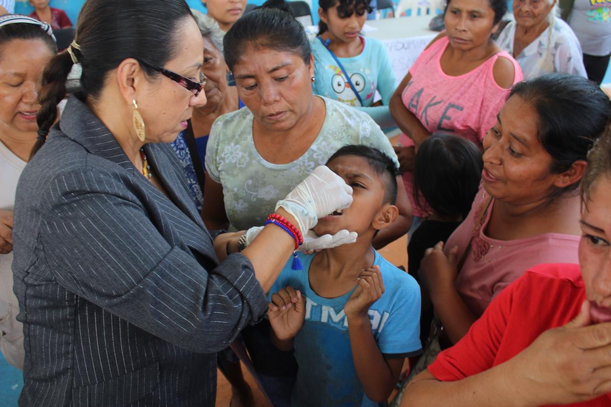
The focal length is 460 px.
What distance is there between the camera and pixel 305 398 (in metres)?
1.62

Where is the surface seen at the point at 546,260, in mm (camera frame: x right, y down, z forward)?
(628, 148, 1197)

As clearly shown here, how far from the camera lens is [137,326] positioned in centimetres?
108

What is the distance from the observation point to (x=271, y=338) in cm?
163

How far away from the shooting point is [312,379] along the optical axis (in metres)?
1.56

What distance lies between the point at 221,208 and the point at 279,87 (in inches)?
26.1

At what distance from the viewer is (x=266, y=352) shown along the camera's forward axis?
174 centimetres

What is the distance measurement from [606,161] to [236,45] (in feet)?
3.87

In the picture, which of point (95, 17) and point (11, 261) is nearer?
point (95, 17)

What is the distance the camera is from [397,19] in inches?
217

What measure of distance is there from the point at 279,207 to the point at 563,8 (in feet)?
13.3

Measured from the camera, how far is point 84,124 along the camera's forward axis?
113 centimetres

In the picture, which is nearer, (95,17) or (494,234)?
(95,17)

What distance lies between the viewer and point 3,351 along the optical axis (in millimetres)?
1870

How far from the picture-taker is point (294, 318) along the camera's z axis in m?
1.45

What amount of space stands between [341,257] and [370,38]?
1781mm

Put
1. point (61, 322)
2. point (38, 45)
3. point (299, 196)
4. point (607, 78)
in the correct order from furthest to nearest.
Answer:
point (607, 78) → point (38, 45) → point (299, 196) → point (61, 322)

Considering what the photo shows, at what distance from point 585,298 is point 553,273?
0.10 metres

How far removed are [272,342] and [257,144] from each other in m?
0.73

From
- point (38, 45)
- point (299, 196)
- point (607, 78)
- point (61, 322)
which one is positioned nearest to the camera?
point (61, 322)

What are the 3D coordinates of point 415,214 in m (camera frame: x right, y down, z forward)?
(0.53, 0.05, 2.23)

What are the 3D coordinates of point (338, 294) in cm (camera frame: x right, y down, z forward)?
(10, 29, 147)

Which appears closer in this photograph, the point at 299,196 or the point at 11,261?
the point at 299,196
